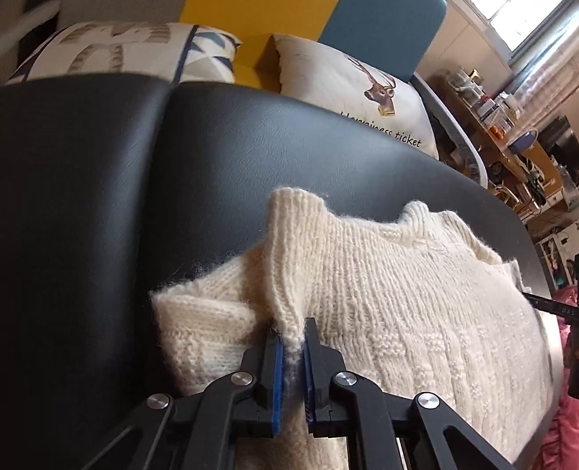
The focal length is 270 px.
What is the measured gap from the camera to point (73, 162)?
13.1 centimetres

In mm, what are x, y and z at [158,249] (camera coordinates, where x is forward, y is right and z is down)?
(133, -71, 7)

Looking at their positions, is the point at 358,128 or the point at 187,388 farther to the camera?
the point at 358,128

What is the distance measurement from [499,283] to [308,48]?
63.1 cm

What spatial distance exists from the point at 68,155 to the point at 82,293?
10.0 centimetres

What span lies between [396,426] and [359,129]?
29.6cm

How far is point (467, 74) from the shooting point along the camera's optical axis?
38.00 inches

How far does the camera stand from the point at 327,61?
54.7cm

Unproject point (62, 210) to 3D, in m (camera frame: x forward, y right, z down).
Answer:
(0.115, -0.132, -0.017)

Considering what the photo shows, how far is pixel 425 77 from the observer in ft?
3.356

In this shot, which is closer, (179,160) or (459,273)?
(179,160)

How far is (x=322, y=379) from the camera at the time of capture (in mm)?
78

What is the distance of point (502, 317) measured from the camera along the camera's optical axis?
0.621 feet

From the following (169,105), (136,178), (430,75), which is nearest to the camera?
(136,178)

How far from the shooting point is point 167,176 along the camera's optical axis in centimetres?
15.8

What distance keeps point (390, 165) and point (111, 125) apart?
0.893ft

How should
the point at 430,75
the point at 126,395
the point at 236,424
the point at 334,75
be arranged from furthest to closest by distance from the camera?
the point at 430,75, the point at 334,75, the point at 126,395, the point at 236,424

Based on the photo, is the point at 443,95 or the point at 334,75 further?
the point at 443,95

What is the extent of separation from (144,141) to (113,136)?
2.5cm

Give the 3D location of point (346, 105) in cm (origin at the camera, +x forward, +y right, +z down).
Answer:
(55.1, 12.8, -29.4)

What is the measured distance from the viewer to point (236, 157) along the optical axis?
0.189 metres

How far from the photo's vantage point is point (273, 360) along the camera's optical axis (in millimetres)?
87

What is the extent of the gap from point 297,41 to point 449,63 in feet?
3.005
